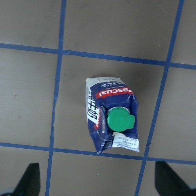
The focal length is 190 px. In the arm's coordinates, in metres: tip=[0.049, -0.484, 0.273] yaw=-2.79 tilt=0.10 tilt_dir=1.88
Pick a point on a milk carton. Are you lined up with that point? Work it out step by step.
Milk carton: pixel (113, 118)
Spot straight below the gripper: (89, 110)
Offset right in the image ~ 0.029 m
Offset up in the image ~ 0.011 m (measured parallel to the ground, though from here the point appears below the landing spot)
Image right, in the arm's axes = (cos(yaw), sin(yaw)) = (cos(-2.79), sin(-2.79)) = (-0.939, -0.344)
Image up, in the arm's axes = (-sin(yaw), cos(yaw)) = (0.344, -0.939)
Move = offset right * image right + offset up * image up = 0.029 * (-0.939, -0.344) + 0.011 * (0.344, -0.939) = (-0.023, -0.020) m
Goal = tip + move = (0.049, -0.484) + (-0.023, -0.020) = (0.026, -0.504) m
Length of the move = sqrt((-0.023)**2 + (-0.020)**2) = 0.030 m
Lined up (within 0.02 m)? 0.030 >= 0.02, so no
